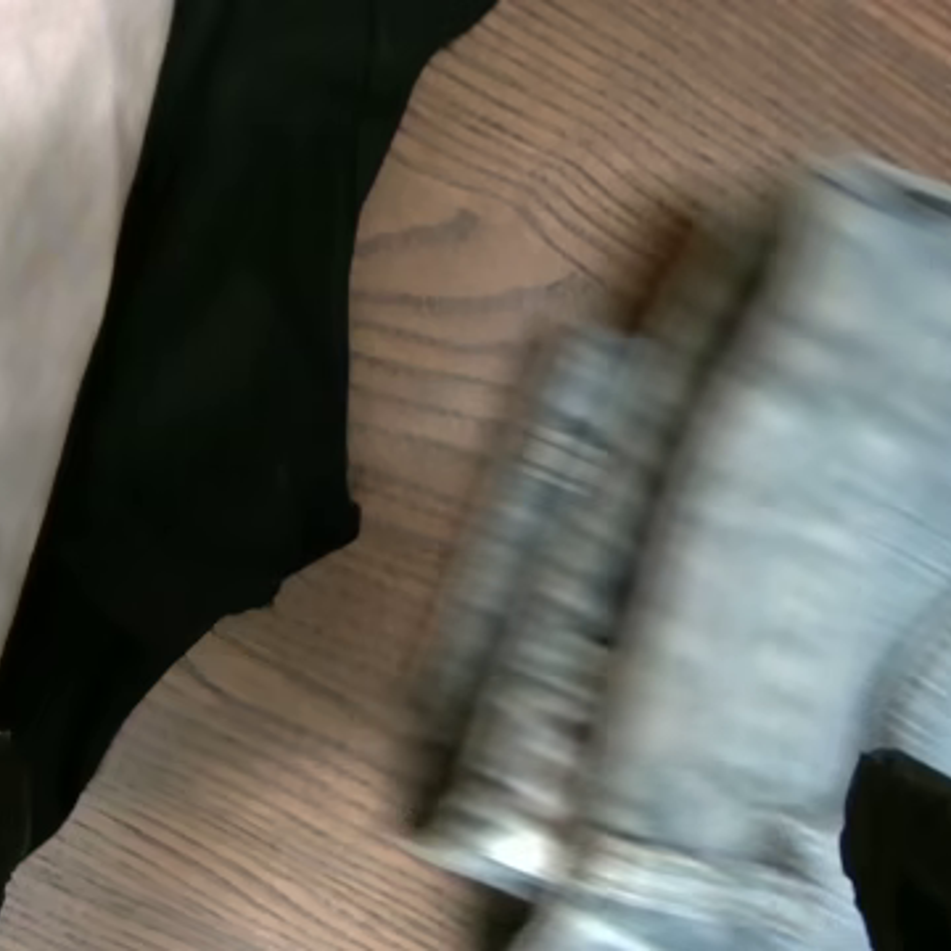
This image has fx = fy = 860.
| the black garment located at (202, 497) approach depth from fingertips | 9.9 centimetres |
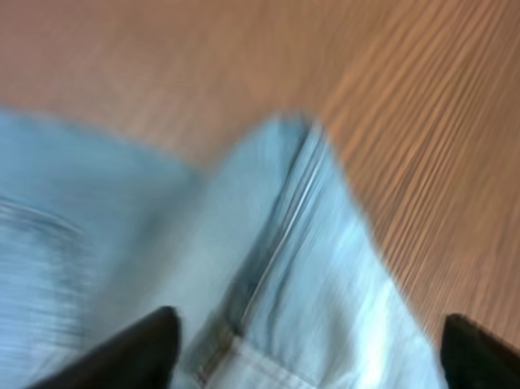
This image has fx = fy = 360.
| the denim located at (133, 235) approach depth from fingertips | 9.7 centimetres |
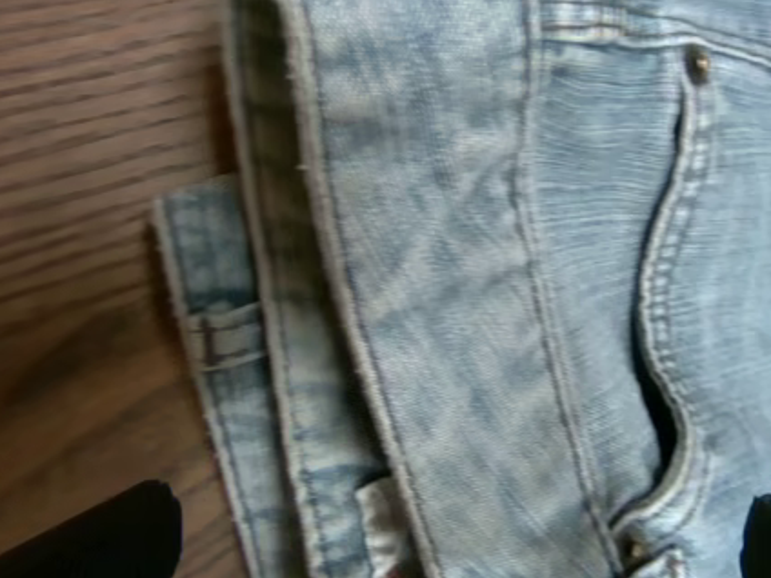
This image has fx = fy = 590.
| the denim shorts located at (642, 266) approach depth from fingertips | 7.0 centimetres |
